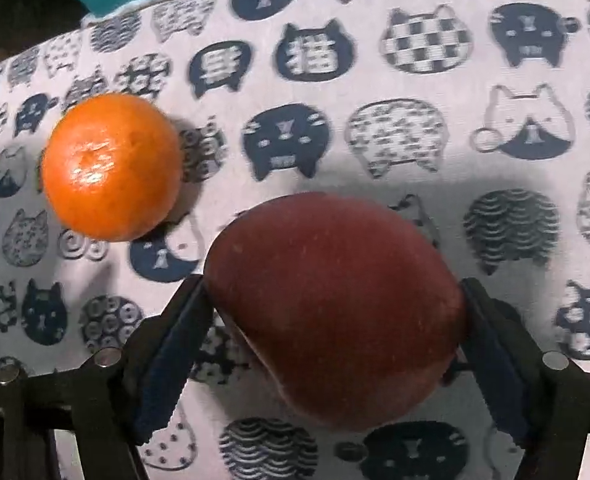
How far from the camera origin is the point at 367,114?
6.17 inches

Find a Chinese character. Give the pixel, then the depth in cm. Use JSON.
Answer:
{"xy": [314, 54], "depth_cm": 16.1}

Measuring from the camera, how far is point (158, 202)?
145 millimetres

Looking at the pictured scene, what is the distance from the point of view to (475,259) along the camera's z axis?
13.5 cm

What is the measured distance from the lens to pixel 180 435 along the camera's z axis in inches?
5.70

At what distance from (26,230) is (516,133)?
26.8cm

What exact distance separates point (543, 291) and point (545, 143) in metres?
0.064

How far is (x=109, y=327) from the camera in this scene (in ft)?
0.545

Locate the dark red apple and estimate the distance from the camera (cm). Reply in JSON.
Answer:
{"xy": [342, 310], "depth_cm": 8.8}

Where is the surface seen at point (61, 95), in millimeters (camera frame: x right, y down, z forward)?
(-159, -89, 207)

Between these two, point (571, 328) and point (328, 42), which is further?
point (328, 42)

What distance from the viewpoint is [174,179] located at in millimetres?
149

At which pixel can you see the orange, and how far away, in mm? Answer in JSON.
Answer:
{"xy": [113, 168], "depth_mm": 130}

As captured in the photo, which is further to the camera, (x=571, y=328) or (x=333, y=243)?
(x=571, y=328)

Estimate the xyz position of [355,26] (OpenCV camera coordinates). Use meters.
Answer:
(0.027, -0.099, 0.156)

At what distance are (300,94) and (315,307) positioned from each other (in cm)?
11.1

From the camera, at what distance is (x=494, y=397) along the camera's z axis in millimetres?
77

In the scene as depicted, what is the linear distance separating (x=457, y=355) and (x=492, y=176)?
0.240 feet

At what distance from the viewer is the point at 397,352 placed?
89mm

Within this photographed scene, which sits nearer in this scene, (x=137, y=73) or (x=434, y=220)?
(x=434, y=220)
